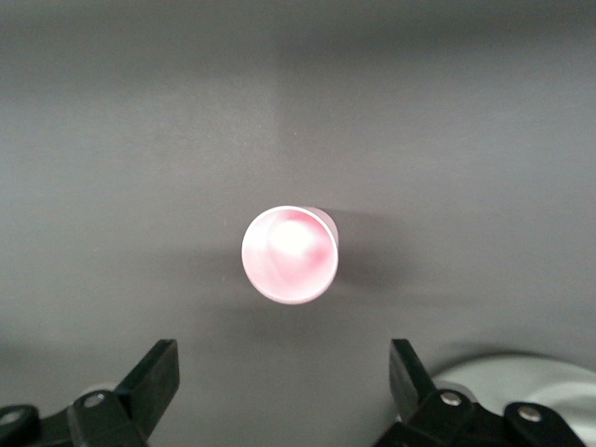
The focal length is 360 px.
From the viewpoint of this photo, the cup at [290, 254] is 13.5 inches away.
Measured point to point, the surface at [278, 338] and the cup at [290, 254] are 4.0 inches apart.
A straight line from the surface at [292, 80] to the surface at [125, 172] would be 8.3 inches long.
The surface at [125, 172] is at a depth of 15.7 inches.
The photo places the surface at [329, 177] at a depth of 13.6 inches.
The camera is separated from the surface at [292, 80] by 13.4 inches.
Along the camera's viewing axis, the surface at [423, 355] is 13.7 inches out.
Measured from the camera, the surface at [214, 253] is 15.2 inches away.
